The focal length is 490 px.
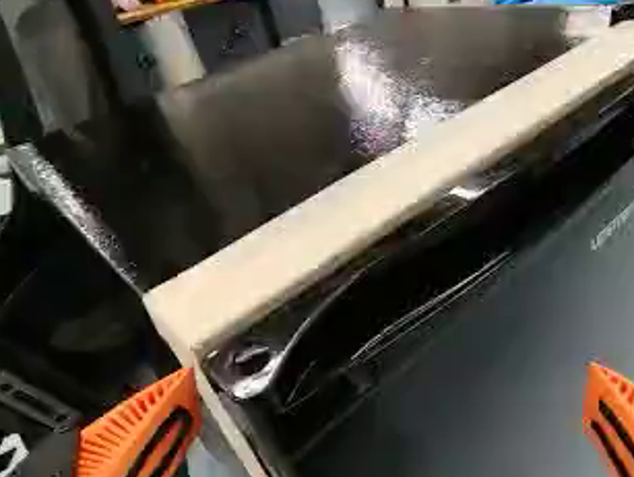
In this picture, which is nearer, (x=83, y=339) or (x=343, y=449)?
(x=343, y=449)

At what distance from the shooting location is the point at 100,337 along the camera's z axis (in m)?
0.678

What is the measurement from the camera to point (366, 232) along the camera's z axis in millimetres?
196

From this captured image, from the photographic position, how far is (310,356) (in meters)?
0.163

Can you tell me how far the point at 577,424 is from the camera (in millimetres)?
333

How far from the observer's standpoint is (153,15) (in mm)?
2432

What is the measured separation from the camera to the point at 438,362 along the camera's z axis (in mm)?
194

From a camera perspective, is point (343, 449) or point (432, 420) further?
point (432, 420)

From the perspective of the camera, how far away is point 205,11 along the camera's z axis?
2957 mm

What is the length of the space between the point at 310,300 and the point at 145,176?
183 mm

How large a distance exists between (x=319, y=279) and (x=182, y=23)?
10.326 ft

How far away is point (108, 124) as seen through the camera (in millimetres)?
441

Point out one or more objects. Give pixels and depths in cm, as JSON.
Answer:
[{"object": "pale strip", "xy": [389, 188], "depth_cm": 22.0}, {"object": "black office chair", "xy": [48, 48], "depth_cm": 62.1}]

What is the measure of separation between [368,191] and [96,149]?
9.83 inches

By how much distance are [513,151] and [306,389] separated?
149mm

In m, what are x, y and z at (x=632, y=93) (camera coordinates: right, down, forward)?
(0.179, -0.082, 0.261)

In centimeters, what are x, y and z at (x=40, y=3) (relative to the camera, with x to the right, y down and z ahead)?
(-30.7, -26.3, 62.0)
